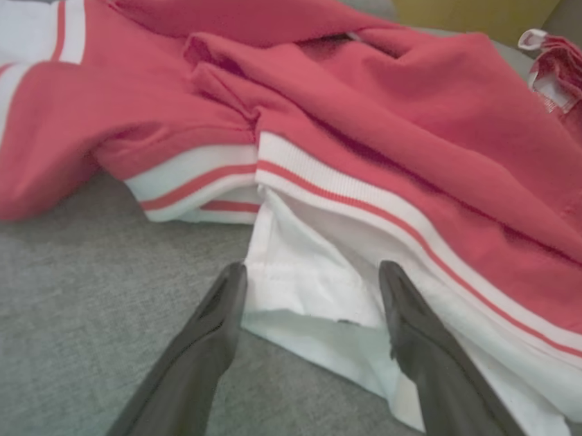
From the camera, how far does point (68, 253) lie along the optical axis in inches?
4.31

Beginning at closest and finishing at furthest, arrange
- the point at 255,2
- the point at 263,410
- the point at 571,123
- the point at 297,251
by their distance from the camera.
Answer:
the point at 263,410 → the point at 297,251 → the point at 255,2 → the point at 571,123

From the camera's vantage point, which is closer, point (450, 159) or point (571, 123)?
point (450, 159)

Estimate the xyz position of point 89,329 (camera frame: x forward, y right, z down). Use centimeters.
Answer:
(9.6, -5.7, 3.2)

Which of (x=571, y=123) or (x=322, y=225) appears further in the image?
(x=571, y=123)

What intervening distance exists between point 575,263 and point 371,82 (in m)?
0.11

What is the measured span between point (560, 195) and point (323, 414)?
155mm

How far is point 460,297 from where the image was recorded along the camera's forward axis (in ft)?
0.36

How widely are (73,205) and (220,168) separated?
53 mm

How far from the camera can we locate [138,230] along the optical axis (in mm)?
120

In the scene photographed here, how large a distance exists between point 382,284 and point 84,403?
3.44 inches

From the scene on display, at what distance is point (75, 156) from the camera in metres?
0.11

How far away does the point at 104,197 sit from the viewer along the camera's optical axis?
0.410 feet

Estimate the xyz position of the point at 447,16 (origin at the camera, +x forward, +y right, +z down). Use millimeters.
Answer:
(570, 261, -337)

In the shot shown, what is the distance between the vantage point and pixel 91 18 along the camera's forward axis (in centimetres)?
18.2

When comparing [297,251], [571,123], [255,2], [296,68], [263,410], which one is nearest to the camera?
[263,410]

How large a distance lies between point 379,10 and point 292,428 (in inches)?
25.10

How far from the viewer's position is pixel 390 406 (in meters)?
0.10

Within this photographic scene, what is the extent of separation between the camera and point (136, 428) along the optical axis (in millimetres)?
61

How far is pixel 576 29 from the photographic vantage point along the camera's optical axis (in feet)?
2.08

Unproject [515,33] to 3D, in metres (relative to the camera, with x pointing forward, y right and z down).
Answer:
(0.646, 0.435, -0.360)

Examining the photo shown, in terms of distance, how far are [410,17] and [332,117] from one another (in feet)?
2.01

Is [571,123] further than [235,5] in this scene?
Yes
